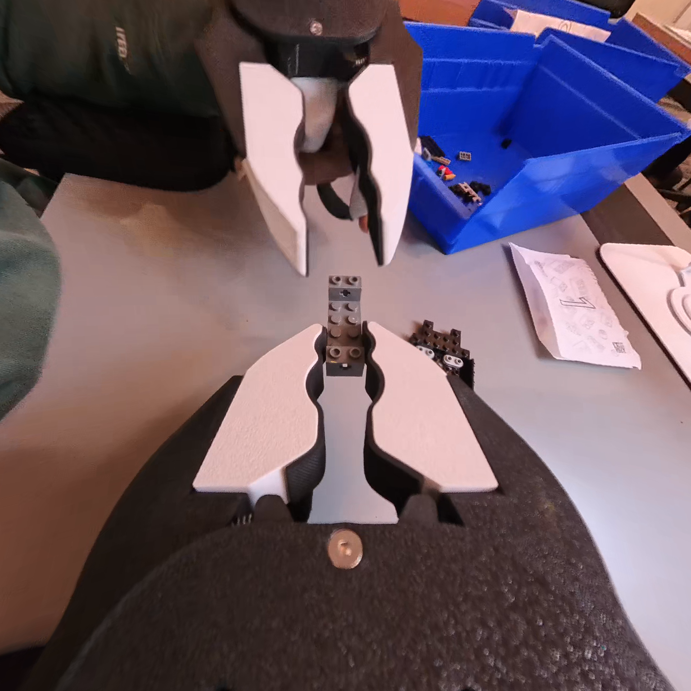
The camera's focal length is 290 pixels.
**Depth to pixel column 652, row 194, please. Round it.**
18 inches

**Is pixel column 381, row 42 or is pixel column 162, row 372 the farther one from the camera?**
pixel column 162, row 372

**Depth estimate for pixel column 509, row 255, please. Round it.**
12 inches

**Quick check: how far is pixel column 509, row 255 from pixel column 652, row 194? Round it.**
14 inches

**Tell me how far into the scene pixel column 464, row 225 sits, measured from the camera. Round it.**
9 inches

**Depth estimate for pixel column 646, row 403, please. Round it.**
10 inches

**What depth would a depth sensor at the camera report for pixel column 290, row 246? Round it.**
5 inches

